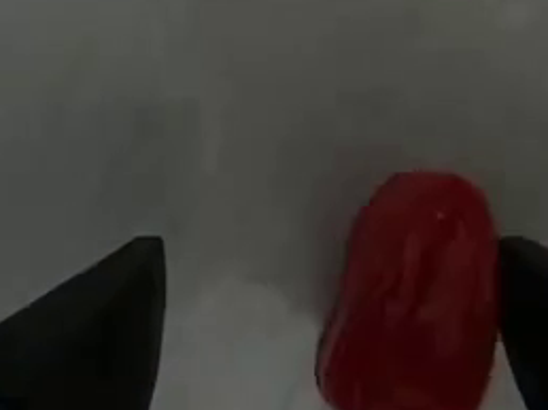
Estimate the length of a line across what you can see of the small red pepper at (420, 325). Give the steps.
True size: about 2.5 cm
Opposite edges: (334, 304), (496, 345)
Size in pixels = sqrt((496 - 334)^2 + (345 - 304)^2) = 167 px
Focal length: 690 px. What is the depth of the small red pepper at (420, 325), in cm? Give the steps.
Depth = focal length * true size / size in pixels = 690 * 2.5 / 167 = 10.3 cm
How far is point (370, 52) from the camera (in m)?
0.126
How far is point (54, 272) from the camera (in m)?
0.135
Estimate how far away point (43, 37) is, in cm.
12.6
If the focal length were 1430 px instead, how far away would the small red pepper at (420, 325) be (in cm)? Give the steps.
Depth = focal length * true size / size in pixels = 1430 * 2.5 / 167 = 21.4 cm
